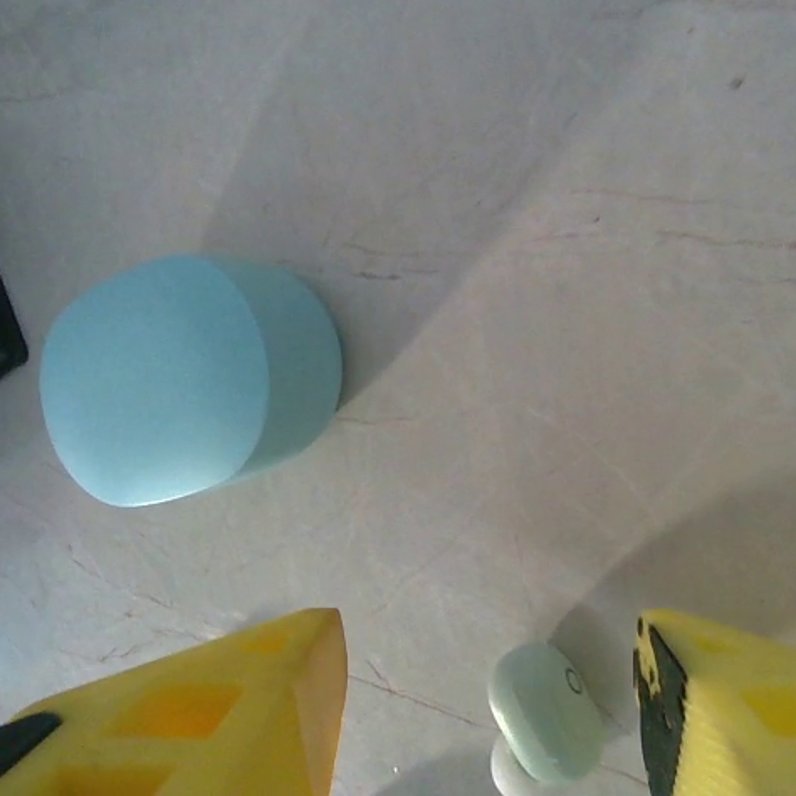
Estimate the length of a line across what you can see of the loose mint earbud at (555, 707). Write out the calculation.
True size ≈ 1.6 cm
Edges: (504, 740), (586, 688)
Size in pixels = √((586 - 504)² + (740 - 688)²) = 97 px
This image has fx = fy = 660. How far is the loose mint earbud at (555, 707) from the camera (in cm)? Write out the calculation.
Depth = focal length · true size / size in pixels = 660 · 1.6 / 97 = 10.9 cm
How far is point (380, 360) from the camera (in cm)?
12.1
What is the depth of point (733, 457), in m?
0.10
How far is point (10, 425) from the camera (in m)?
0.17
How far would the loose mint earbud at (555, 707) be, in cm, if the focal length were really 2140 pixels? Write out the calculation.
Depth = focal length · true size / size in pixels = 2140 · 1.6 / 97 = 35.3 cm
